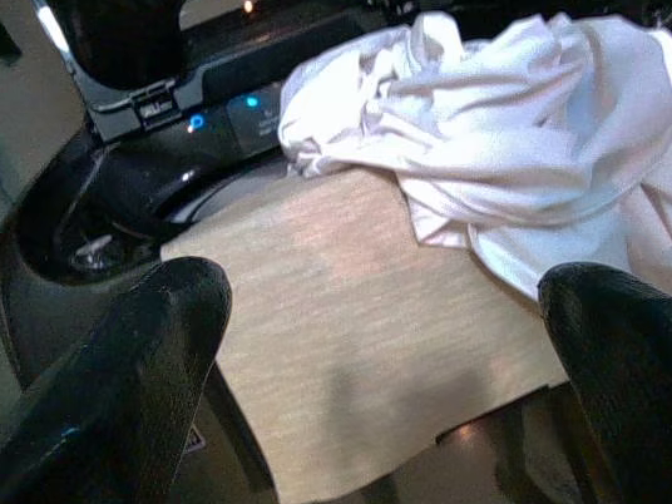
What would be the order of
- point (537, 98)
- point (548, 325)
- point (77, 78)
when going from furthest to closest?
point (77, 78) → point (537, 98) → point (548, 325)

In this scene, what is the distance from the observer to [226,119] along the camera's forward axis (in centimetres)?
63.4

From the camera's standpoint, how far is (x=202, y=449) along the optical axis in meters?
0.324

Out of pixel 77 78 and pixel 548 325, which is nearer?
pixel 548 325

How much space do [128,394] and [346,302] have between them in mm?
236

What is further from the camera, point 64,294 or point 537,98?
point 64,294

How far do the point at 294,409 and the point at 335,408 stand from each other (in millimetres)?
26

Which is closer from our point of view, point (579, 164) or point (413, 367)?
point (579, 164)

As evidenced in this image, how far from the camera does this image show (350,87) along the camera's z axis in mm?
318

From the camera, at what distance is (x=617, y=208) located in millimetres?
270

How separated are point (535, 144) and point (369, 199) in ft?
0.301

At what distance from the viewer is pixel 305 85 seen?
1.077ft

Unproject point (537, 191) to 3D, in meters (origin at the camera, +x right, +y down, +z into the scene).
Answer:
(0.103, -0.031, 0.256)

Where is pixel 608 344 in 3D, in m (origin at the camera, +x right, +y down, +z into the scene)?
(0.043, 0.014, 0.079)

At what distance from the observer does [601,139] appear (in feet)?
0.791

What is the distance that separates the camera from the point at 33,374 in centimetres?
29.8

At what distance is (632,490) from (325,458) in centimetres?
27.7

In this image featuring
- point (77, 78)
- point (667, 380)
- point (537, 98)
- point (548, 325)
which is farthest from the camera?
point (77, 78)

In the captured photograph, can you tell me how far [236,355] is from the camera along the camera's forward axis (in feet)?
0.975

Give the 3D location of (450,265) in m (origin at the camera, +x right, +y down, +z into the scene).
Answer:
(0.068, 0.008, 0.298)

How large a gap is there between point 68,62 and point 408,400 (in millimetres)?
519

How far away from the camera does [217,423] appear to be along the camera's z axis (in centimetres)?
31.7

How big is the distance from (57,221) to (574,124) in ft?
1.154
